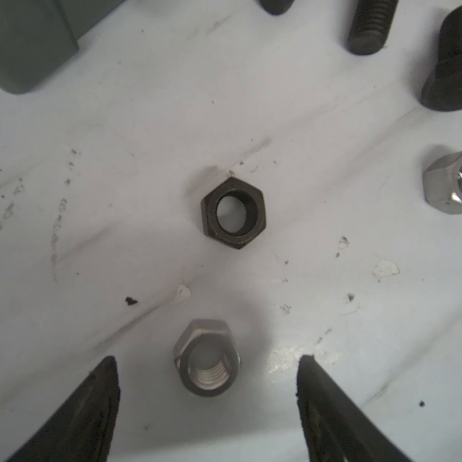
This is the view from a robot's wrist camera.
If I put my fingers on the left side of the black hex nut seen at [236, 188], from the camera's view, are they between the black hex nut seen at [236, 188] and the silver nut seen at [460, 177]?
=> No
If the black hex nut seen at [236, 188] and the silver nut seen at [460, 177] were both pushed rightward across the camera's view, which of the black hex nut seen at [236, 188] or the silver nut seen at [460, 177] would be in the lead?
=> The silver nut
